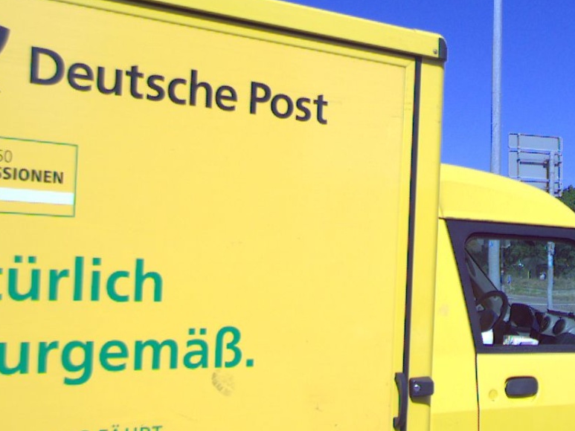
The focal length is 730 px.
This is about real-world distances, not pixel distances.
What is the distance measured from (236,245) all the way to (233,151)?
0.27m

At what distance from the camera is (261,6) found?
2.24 m

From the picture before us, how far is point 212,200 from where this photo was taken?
224 cm

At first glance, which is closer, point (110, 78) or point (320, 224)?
point (110, 78)

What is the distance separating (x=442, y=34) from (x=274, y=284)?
40.1 inches

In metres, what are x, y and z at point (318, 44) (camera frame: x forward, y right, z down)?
(2.33, 0.10, -0.51)

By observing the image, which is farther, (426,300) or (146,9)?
(426,300)

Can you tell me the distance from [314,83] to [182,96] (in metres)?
0.40

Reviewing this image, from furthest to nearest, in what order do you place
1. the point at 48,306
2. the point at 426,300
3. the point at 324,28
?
the point at 426,300 → the point at 324,28 → the point at 48,306

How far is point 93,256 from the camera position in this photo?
83.3 inches

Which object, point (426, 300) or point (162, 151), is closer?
point (162, 151)

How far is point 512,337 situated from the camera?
3253mm

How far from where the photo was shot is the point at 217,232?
7.34ft

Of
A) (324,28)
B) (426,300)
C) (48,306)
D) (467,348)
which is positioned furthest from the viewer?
(467,348)

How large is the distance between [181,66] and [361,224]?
2.30 ft

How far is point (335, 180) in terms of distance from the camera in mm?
2355

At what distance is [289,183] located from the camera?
7.61 ft

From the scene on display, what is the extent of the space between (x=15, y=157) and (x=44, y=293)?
34 centimetres

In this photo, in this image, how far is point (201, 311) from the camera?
86.1 inches

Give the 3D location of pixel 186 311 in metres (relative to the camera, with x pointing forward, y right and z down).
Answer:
(2.17, -0.28, 0.27)

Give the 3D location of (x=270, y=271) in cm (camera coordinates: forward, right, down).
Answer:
(226, -5, 16)

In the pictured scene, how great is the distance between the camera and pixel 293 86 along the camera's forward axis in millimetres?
2306

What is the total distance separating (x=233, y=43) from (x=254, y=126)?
237mm
